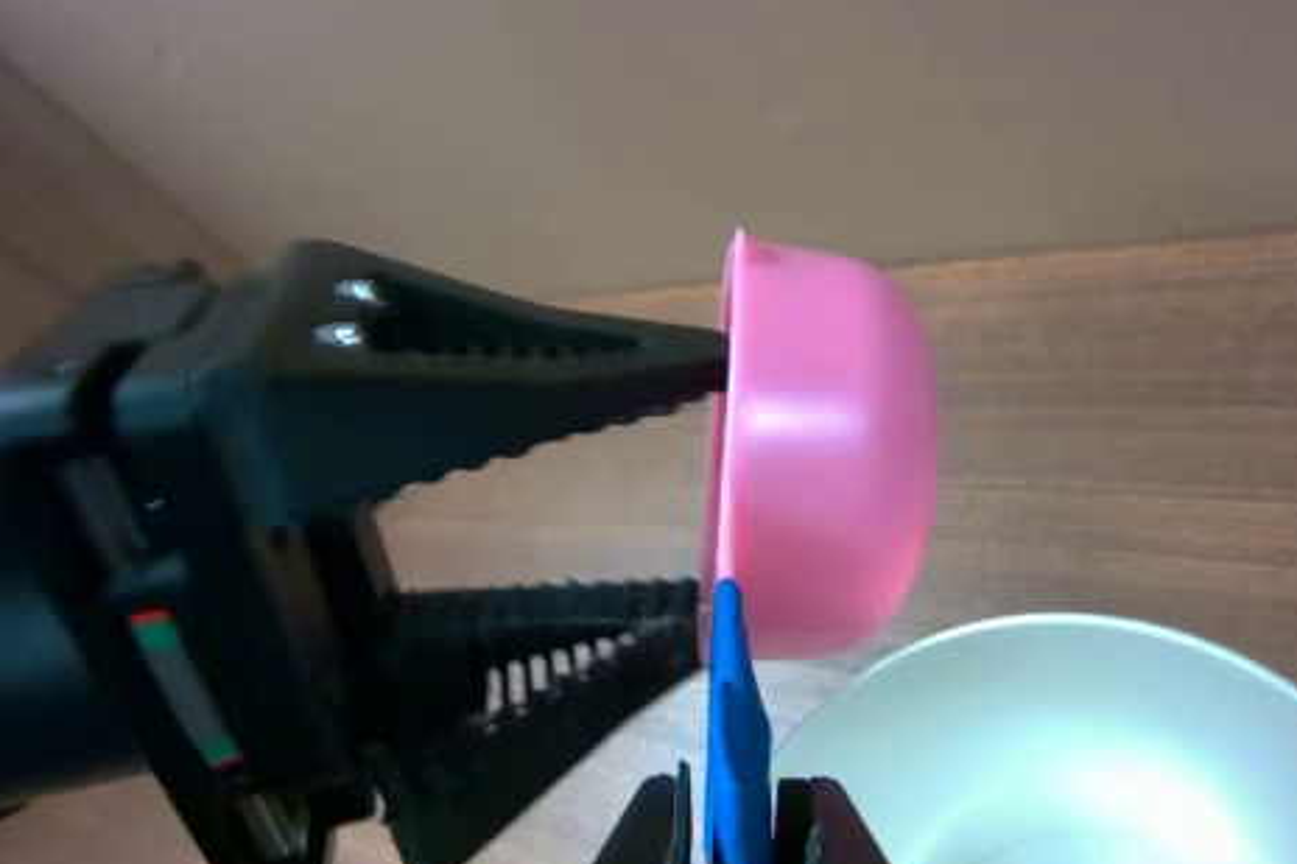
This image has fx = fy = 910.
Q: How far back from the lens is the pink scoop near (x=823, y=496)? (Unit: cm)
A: Approximately 12.5 centimetres
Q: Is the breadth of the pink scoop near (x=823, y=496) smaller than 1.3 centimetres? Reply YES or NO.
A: NO
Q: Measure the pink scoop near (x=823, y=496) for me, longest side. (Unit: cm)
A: Approximately 6.1 centimetres
